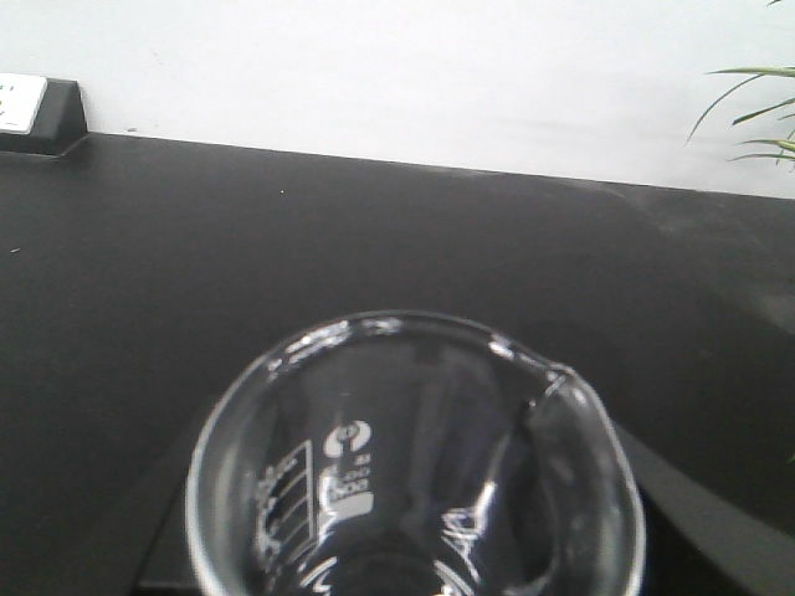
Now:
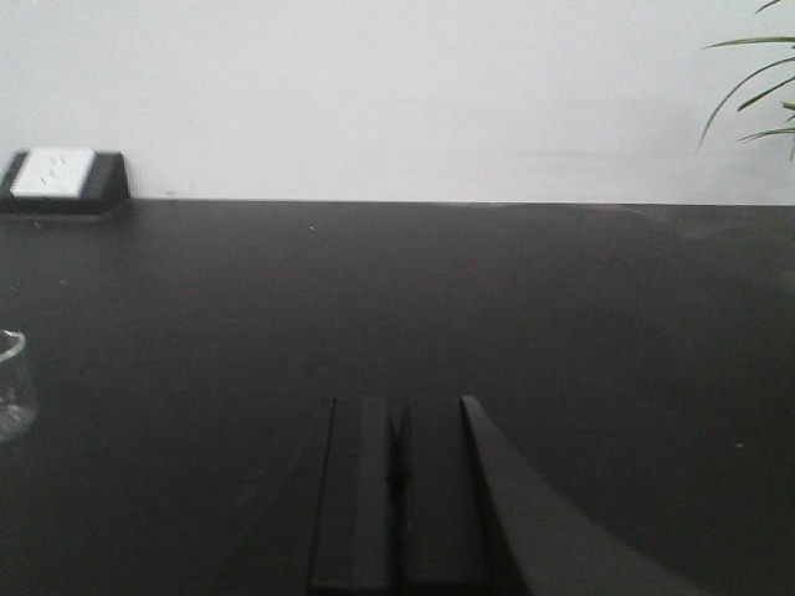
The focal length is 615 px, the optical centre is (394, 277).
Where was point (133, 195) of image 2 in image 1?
[90, 129]
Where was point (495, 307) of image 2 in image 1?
[465, 312]
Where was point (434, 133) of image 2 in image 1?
[418, 92]
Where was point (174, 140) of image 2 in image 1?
[136, 74]
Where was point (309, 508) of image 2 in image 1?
on the gripper
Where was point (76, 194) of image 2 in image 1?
[27, 130]
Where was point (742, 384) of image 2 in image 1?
[696, 425]
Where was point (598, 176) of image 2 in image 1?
[582, 152]
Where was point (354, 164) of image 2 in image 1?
[331, 117]
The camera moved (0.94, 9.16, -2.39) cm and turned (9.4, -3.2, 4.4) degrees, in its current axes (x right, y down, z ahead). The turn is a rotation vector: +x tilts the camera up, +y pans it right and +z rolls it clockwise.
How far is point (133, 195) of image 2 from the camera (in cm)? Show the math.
Match in image 1: (90, 129)
Lens distortion: small
Without the rotation = (90, 129) rotated by (-9.4, 3.2, -4.4) degrees = (132, 256)
Parallax in y = 256 - 195 = 61 px
Pixels from centre = 256 - 277 = -21 px
Depth = (focal length * move down - pixels from centre * move ahead) / parallax = (615 * 9.16 - (-21) * (-2.39)) / 61 = (5633.4 - 50.19) / 61 = 5583.21 / 61 = 91.5 cm
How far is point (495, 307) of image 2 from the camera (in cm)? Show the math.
Match in image 1: (465, 312)
Lens distortion: small
Without the rotation = (465, 312) rotated by (-9.4, 3.2, -4.4) degrees = (509, 409)
Parallax in y = 409 - 307 = 102 px
Pixels from centre = 409 - 277 = 132 px
Depth = (focal length * move down - pixels from centre * move ahead) / parallax = (615 * 9.16 - 132 * (-2.39)) / 102 = (5633.4 - (-315.48)) / 102 = 5948.88 / 102 = 58.3 cm
